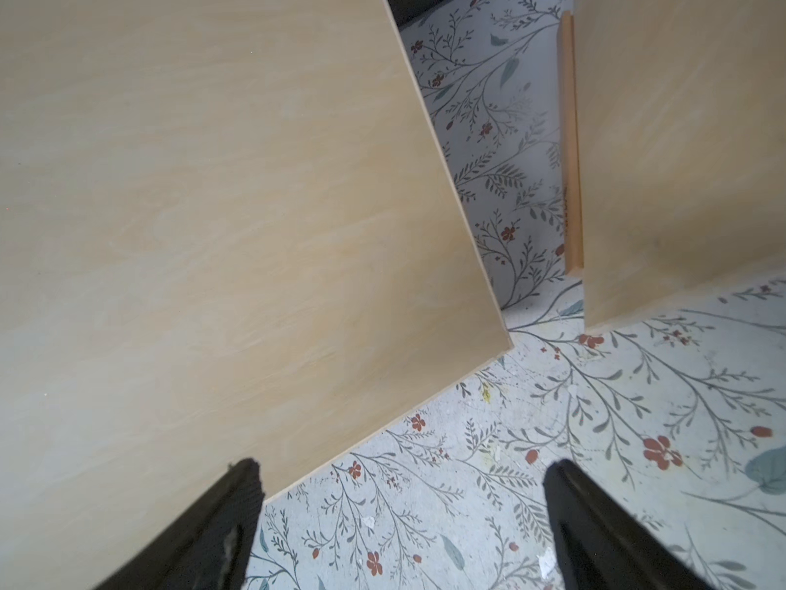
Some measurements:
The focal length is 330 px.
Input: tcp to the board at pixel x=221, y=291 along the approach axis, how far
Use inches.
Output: The board at pixel x=221, y=291: 2.7 in.
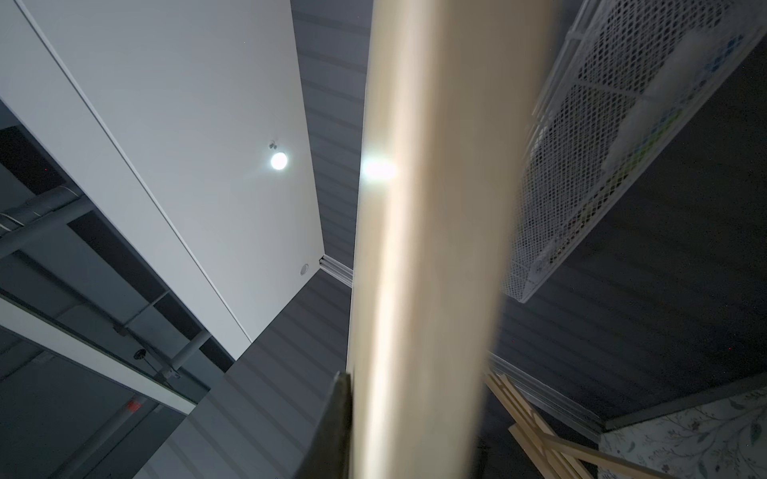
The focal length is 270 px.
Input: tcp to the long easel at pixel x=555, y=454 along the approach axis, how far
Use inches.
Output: The long easel at pixel x=555, y=454: 5.8 in.
